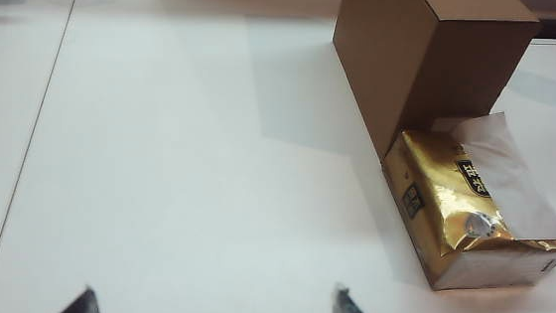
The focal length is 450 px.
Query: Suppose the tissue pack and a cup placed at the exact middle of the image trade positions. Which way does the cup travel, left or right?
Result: right
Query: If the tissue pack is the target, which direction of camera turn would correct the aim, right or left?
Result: right
